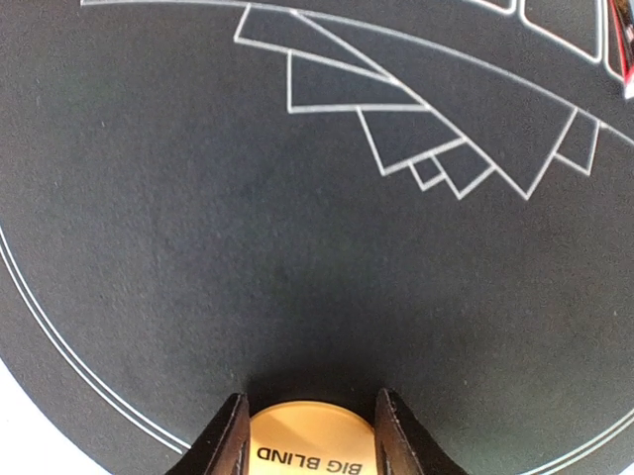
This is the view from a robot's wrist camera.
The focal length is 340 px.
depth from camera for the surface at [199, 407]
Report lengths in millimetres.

99

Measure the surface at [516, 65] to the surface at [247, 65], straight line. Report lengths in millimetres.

75

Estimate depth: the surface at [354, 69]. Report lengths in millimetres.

80

